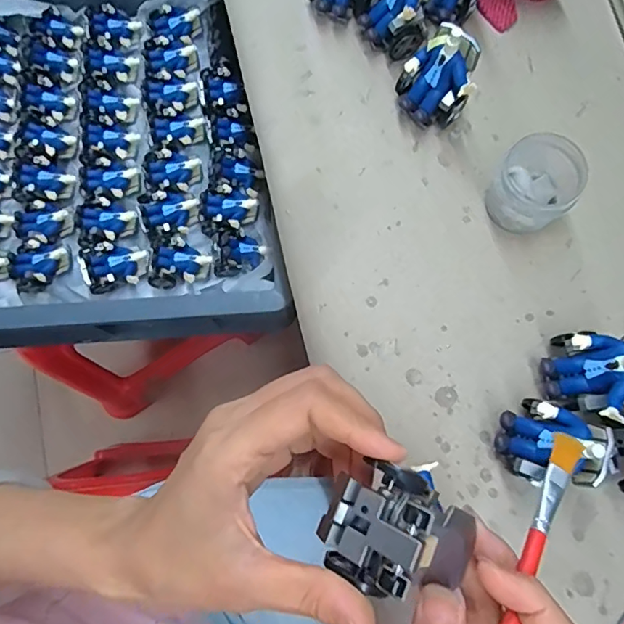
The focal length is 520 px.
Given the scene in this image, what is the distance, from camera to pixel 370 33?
38.9cm

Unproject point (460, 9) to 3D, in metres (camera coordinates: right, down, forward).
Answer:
(0.114, -0.232, 0.398)

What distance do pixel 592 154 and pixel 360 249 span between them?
184mm

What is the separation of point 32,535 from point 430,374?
240 mm

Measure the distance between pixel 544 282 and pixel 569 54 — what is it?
188 millimetres

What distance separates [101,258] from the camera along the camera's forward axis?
0.531 m

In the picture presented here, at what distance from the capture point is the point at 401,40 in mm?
381

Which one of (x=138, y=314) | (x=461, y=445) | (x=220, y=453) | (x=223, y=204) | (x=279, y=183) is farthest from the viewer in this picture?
(x=223, y=204)

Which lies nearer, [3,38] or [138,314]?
[138,314]

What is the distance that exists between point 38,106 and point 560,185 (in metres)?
0.545

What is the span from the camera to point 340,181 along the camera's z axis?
37.6 centimetres

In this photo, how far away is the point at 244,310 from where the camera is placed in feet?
1.535

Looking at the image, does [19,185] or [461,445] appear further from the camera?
[19,185]

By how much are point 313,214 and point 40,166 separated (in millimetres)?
369

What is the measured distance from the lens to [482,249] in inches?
14.28

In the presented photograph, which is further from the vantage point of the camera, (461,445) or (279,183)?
(279,183)

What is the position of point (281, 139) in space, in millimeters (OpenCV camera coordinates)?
(-23, -128, 385)

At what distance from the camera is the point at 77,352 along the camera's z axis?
753 millimetres

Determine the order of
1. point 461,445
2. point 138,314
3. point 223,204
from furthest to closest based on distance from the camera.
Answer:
point 223,204 → point 138,314 → point 461,445

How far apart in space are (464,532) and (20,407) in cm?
121.9

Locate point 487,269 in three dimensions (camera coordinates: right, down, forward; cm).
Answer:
(12.1, -2.9, 35.9)

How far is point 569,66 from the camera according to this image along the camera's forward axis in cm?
39.8

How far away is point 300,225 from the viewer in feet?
1.206
